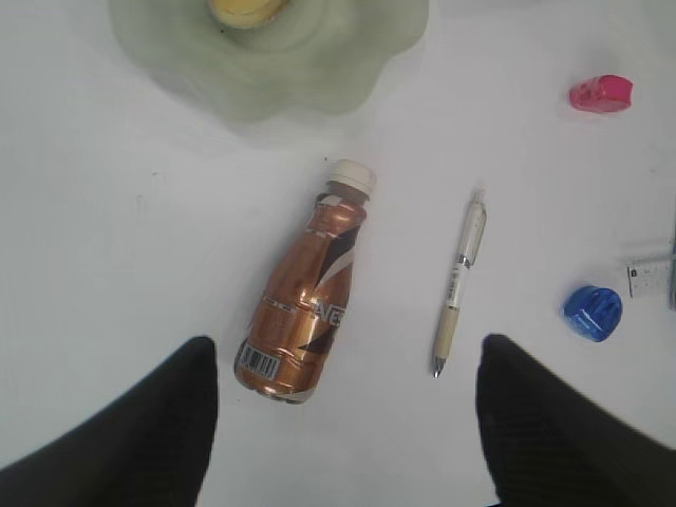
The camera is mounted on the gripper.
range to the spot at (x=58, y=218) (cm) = 36
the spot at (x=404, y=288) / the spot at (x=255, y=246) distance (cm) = 12
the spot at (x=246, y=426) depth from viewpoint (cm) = 38
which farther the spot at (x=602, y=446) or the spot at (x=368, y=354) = spot at (x=368, y=354)
